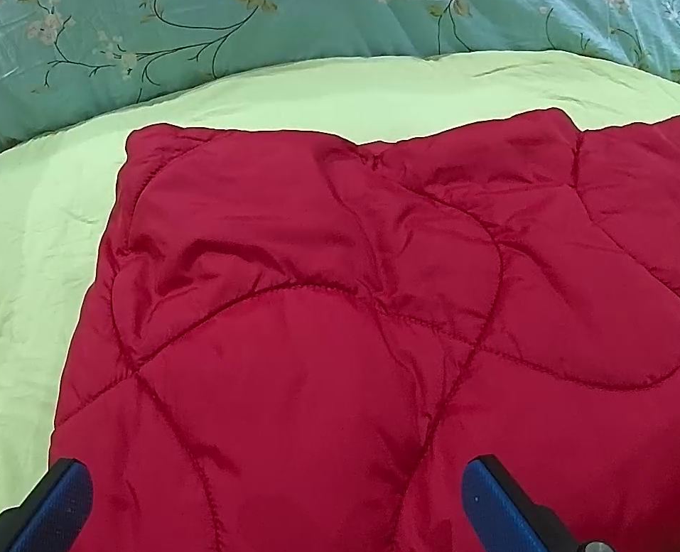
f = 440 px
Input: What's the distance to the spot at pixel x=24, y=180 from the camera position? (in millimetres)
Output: 440 mm
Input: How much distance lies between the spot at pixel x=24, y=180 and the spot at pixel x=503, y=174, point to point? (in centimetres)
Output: 52.7 cm
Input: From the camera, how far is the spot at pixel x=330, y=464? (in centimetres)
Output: 13.8 cm
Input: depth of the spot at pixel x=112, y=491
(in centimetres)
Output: 13.5 cm
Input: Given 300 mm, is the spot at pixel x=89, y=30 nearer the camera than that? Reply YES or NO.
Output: NO
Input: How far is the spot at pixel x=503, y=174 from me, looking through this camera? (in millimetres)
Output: 243 mm
